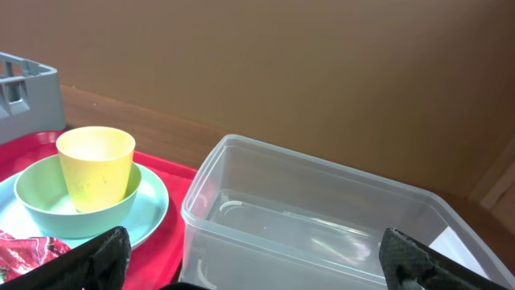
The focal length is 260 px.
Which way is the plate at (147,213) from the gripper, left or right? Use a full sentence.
With respect to the fingers, the plate is located on the left.
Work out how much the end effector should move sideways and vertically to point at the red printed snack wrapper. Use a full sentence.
The gripper is lined up with the red printed snack wrapper once it moves 18.9 cm left and 9.9 cm down.
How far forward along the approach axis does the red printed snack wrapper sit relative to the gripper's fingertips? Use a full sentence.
The forward offset of the red printed snack wrapper from the gripper's fingertips along the gripper's pointing direction is 8.3 cm.
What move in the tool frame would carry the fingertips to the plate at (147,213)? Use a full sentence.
In the end effector's own frame, reaching the plate at (147,213) takes a move of 13.6 cm left, 14.2 cm down and 18.8 cm forward.
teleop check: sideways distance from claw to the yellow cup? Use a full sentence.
The left-right offset of the yellow cup with respect to the end effector is 17.9 cm left.
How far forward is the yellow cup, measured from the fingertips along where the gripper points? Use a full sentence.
The approach-axis offset between the TCP and the yellow cup is 18.7 cm.
